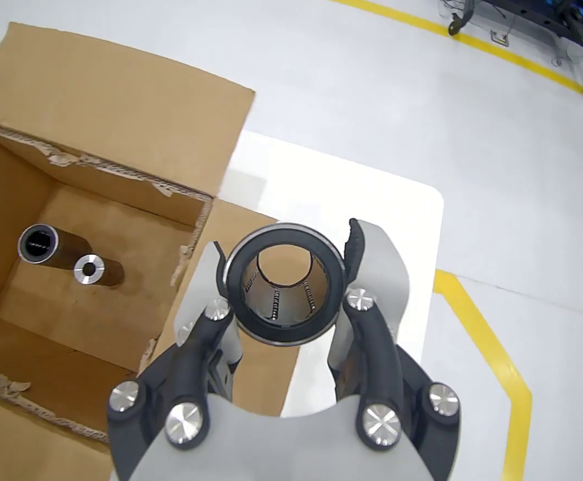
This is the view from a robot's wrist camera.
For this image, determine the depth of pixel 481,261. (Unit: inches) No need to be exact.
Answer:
Depth: 43 in.
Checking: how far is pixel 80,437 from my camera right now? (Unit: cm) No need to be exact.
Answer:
Looks like 20 cm.
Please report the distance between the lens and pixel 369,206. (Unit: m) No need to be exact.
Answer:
0.44 m, roughly.
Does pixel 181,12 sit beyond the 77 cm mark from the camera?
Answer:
yep
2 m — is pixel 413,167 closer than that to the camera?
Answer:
yep
